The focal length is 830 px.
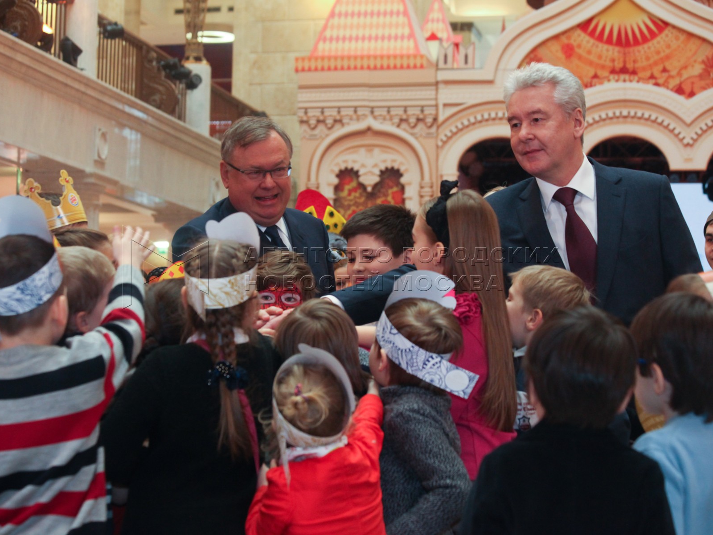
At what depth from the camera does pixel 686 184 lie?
9.50 metres

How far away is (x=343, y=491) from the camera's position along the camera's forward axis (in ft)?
6.47

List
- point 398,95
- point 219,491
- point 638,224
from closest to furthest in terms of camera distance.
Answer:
1. point 219,491
2. point 638,224
3. point 398,95

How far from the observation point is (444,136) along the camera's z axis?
10100 millimetres

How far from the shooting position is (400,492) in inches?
85.1

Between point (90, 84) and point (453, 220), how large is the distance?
272 inches

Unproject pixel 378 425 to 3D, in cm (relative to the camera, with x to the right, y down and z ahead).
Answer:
(6, 40, 208)

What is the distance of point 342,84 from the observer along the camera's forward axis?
33.1 ft

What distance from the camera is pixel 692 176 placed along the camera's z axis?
983 cm

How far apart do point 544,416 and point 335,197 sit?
8603 mm

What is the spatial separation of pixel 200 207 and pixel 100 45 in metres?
2.97

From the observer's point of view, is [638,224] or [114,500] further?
[638,224]

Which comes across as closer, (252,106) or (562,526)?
(562,526)

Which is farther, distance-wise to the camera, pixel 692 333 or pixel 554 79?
pixel 554 79

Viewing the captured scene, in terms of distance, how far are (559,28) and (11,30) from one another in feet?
20.1

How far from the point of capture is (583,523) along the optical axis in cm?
163

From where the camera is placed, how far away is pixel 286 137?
300cm

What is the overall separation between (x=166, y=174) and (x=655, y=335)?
9.28m

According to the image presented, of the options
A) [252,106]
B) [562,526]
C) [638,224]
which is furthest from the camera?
[252,106]

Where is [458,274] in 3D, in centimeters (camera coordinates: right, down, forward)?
(30, 2, 242)

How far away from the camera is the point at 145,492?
6.38 feet

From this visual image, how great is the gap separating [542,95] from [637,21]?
794 centimetres

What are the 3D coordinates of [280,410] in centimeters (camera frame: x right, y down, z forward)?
(-18, 33, 192)
